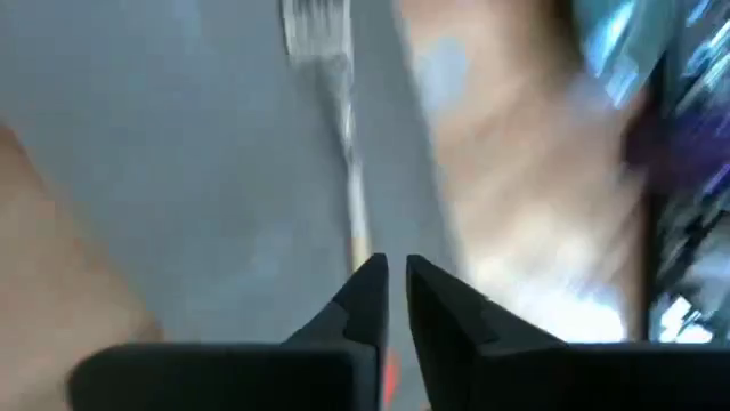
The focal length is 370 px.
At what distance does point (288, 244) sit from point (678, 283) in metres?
0.50

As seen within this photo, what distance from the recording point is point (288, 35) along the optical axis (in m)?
0.11

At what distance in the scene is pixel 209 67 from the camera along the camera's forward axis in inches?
4.00

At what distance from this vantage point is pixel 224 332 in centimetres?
11.7

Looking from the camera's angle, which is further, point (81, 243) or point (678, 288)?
point (678, 288)

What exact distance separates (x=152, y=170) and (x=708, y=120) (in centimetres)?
43.1

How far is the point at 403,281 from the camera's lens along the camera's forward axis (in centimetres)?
16.7

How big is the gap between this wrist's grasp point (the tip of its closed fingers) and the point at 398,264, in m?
0.05

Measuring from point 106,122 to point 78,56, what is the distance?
0.050ft

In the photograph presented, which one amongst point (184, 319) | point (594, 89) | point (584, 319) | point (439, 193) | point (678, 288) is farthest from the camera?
point (678, 288)

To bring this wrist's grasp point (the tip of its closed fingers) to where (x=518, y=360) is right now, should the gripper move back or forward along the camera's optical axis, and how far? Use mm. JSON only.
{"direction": "back", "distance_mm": 61}

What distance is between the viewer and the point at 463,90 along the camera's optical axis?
17.3 cm

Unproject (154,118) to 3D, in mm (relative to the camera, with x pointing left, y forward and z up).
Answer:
(55, 95, 24)

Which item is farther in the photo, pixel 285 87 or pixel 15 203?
pixel 285 87

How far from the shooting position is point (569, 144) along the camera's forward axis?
0.25 metres

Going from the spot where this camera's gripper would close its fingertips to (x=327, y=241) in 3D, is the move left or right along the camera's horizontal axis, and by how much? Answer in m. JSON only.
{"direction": "left", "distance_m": 0.025}

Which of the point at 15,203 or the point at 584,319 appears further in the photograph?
the point at 584,319

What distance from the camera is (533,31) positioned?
0.661 feet

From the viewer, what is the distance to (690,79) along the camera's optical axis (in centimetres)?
32.1

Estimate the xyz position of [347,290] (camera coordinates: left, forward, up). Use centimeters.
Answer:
(0.4, 8.0, -1.7)

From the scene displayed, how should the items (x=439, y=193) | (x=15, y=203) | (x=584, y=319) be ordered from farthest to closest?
(x=584, y=319) → (x=439, y=193) → (x=15, y=203)

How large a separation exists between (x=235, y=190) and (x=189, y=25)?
46mm

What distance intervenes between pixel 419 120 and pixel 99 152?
0.11m

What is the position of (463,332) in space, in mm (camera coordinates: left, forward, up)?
(-17, 64, -22)

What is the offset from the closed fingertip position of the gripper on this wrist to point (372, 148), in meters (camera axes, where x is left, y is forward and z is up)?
(0.008, 0.033, 0.042)

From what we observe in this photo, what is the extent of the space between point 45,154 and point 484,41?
0.570 ft

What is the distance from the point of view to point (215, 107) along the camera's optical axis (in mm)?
104
